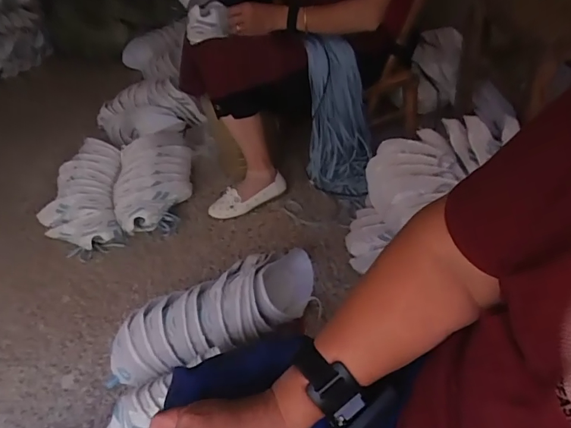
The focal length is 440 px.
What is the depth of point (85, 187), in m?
1.329
